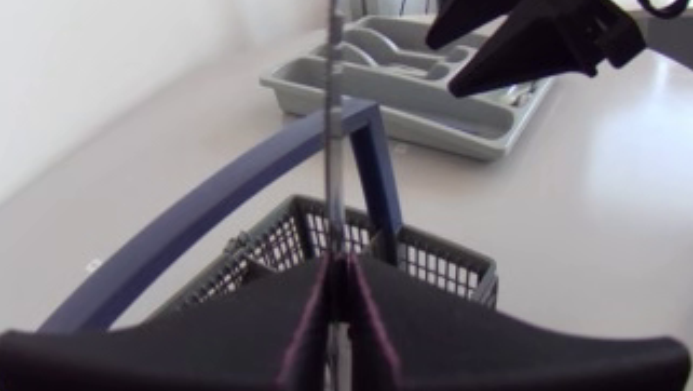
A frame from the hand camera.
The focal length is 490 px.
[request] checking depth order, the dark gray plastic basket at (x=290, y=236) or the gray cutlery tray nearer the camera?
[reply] the dark gray plastic basket
